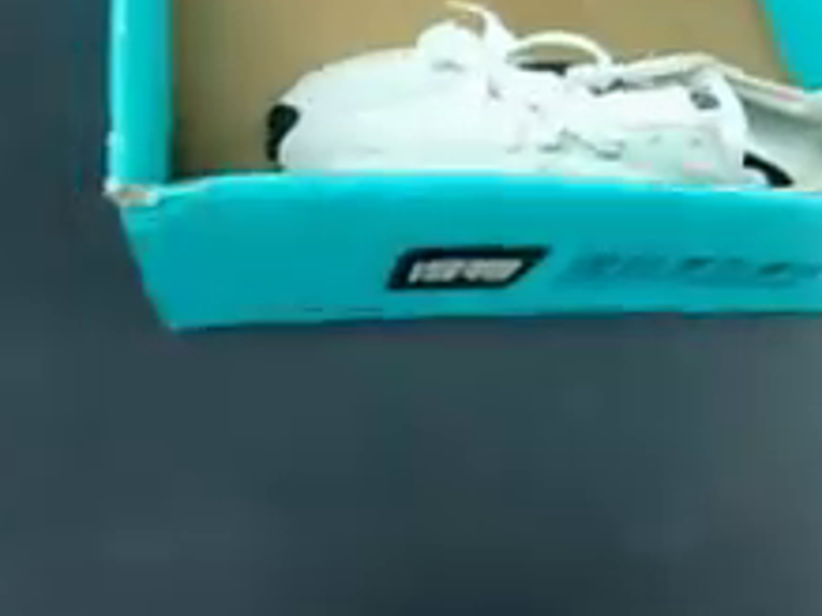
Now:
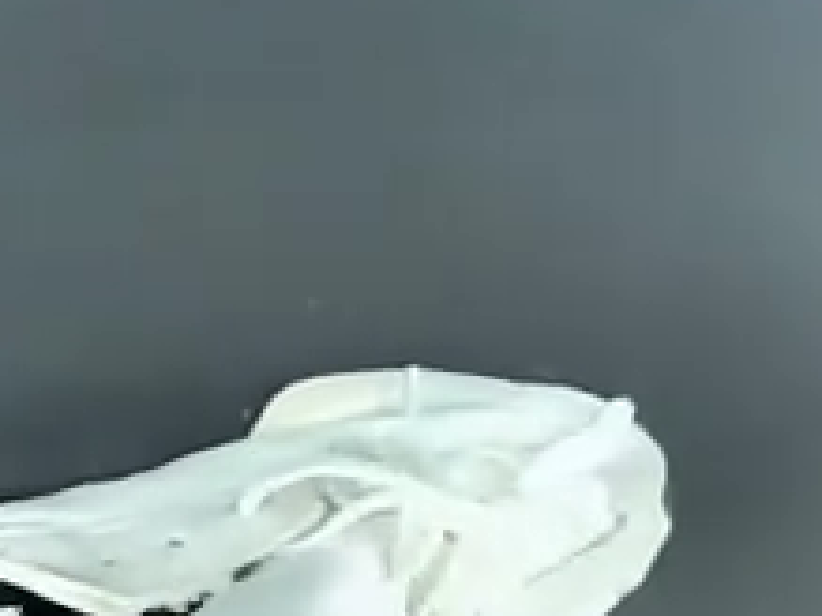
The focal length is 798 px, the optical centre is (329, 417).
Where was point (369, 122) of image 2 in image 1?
[38, 537]
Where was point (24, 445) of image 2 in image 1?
out of view
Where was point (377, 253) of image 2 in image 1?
out of view
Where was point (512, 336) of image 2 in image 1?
out of view
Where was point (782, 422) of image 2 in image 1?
out of view
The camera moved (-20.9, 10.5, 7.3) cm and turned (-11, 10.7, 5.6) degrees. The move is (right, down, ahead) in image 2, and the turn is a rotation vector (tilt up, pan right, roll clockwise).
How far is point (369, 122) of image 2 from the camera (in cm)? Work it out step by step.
Match in image 1: (38, 537)
Lens distortion: too large to triangulate
Estimated depth ≈ 25.2 cm
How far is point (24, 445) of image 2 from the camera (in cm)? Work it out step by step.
Match in image 1: out of view, so can't triangulate
Estimated depth ≈ 22.4 cm
